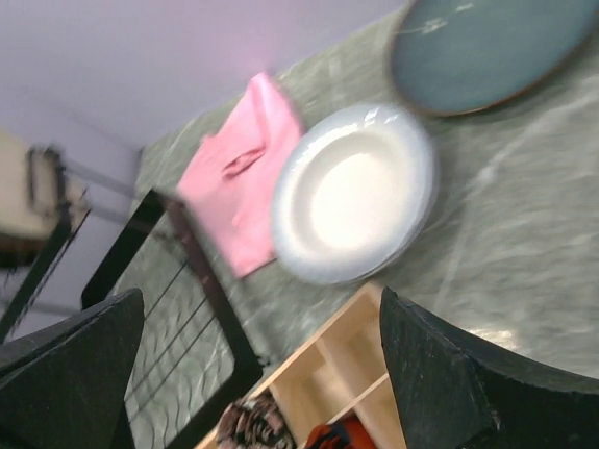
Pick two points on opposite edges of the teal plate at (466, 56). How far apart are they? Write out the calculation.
Actual size ≈ 18.8 cm
Edges: (391, 57), (567, 57)
Size in the image = 567 - 391 = 176 px
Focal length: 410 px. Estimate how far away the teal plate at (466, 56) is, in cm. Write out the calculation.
Depth = focal length · actual size / size in the image = 410 · 18.8 / 176 = 43.8 cm
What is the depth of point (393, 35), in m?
0.497
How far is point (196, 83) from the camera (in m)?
0.748
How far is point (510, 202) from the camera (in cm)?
37.6
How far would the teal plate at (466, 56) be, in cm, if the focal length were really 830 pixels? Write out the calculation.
Depth = focal length · actual size / size in the image = 830 · 18.8 / 176 = 88.7 cm
